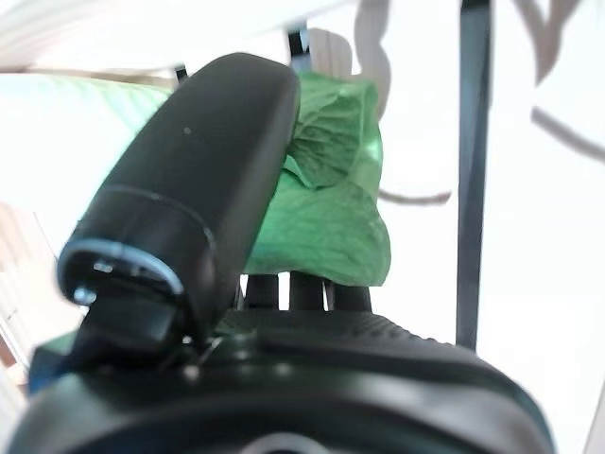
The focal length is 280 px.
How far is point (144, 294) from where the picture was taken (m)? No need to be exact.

0.05

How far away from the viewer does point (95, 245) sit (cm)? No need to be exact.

5

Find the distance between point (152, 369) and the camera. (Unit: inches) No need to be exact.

2

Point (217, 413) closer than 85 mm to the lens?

yes

